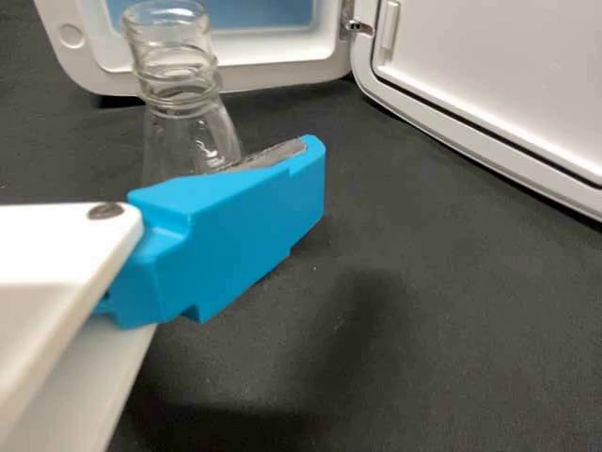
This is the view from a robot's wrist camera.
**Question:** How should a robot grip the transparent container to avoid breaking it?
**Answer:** Gently, around its neck

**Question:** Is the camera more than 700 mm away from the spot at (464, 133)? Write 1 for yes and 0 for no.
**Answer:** 0

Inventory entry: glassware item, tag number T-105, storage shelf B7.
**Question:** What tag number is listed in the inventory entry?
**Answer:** The tag number listed is T-105.

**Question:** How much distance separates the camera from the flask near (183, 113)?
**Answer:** 223 mm

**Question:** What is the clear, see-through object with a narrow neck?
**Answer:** A glass flask

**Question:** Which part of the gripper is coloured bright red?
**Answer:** No part of the gripper is bright red; its tip is bright blue.

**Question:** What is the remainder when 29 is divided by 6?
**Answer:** The remainder is 5.

